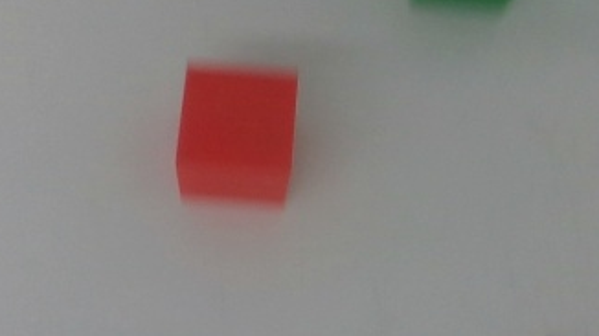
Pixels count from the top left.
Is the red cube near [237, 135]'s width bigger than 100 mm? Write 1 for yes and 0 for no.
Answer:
0
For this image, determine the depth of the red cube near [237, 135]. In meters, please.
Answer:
0.350 m.
